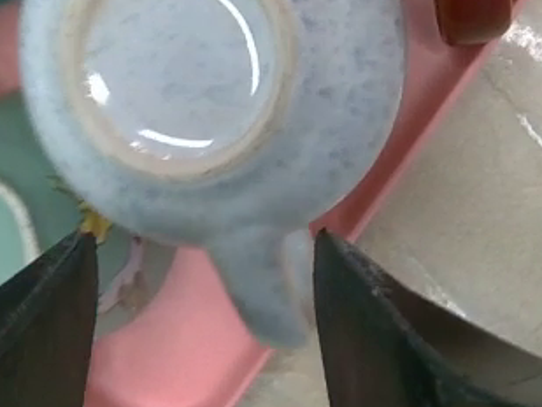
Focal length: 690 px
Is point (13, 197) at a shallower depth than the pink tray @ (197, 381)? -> yes
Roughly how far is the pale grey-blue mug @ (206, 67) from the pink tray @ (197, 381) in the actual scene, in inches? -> 5.8 in
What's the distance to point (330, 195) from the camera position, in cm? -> 15.9 cm
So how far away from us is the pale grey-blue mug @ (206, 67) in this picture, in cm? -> 13.8 cm
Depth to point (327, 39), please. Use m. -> 0.139 m
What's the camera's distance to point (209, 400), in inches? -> 9.9 in
